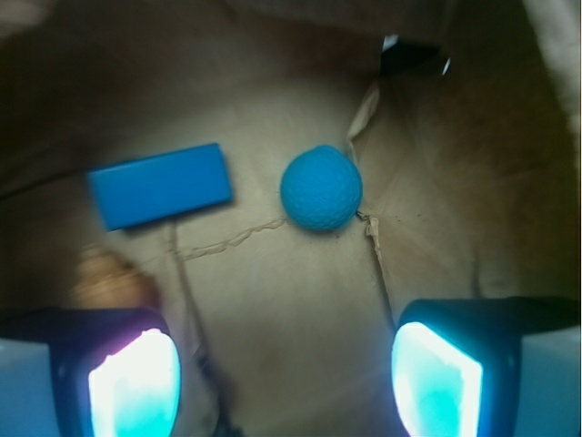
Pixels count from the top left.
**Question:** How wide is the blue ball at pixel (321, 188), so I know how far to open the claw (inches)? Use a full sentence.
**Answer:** The real width of the blue ball at pixel (321, 188) is roughly 1.6 inches.

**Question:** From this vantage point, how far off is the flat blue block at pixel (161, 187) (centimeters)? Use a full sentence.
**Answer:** Seen from the camera, the flat blue block at pixel (161, 187) lies at a depth of 14.4 centimeters.

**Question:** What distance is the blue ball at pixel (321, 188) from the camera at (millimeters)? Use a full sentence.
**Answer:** Looking through the camera, the blue ball at pixel (321, 188) is about 136 millimeters away.

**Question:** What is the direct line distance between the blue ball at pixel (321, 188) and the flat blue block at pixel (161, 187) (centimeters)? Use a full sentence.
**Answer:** A string stretched from the blue ball at pixel (321, 188) to the flat blue block at pixel (161, 187) would measure 7.6 centimeters.

